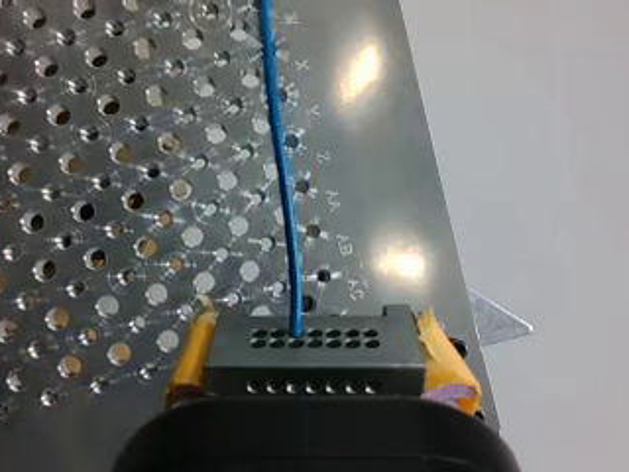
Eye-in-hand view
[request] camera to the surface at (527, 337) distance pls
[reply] About 287 mm
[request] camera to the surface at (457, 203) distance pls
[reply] About 279 mm
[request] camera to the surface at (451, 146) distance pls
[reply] About 277 mm
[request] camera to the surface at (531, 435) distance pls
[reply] About 286 mm
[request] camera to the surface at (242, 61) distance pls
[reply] About 254 mm
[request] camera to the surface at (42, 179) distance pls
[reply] About 239 mm
